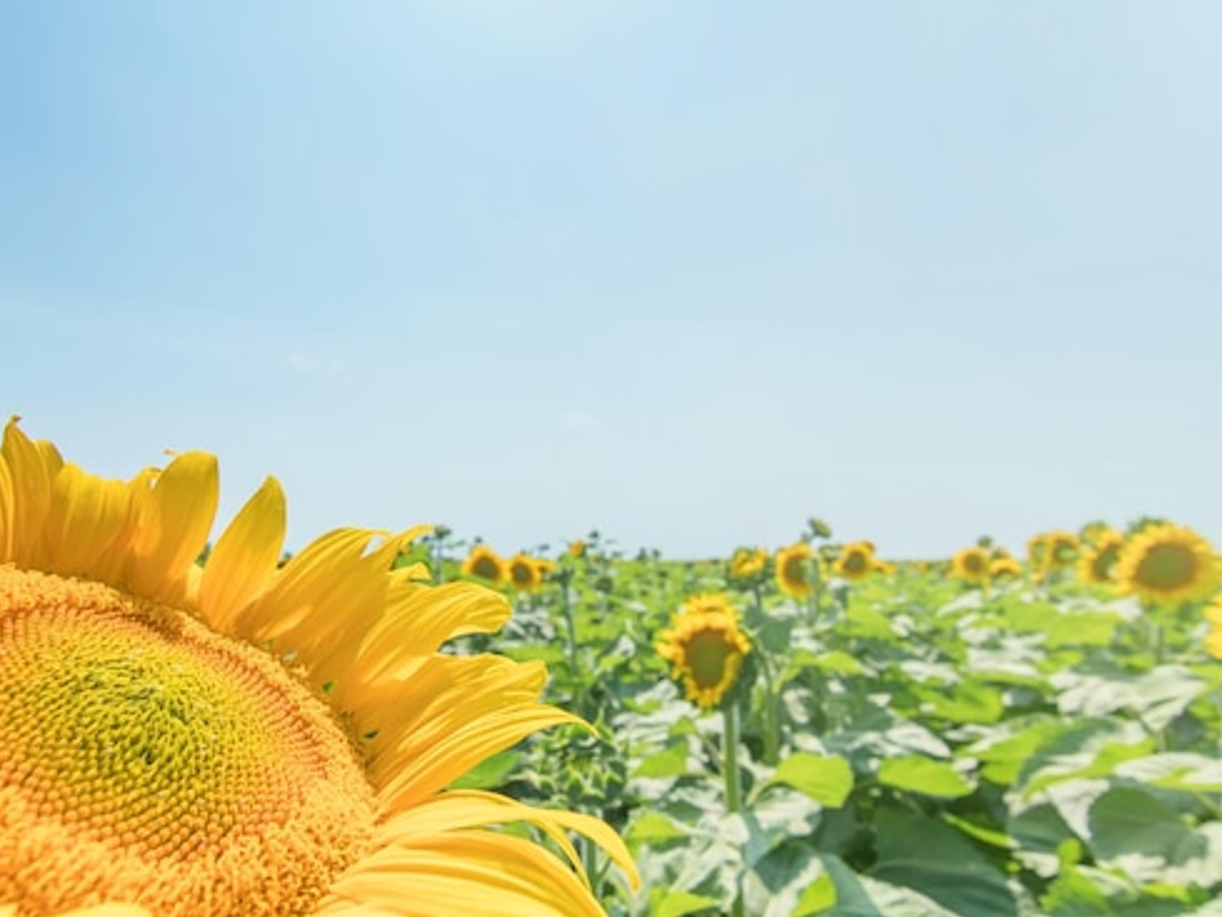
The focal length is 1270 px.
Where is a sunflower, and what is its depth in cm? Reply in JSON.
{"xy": [705, 648], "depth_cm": 191.4}
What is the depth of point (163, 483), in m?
0.742
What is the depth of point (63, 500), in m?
0.720
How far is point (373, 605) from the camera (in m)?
0.756
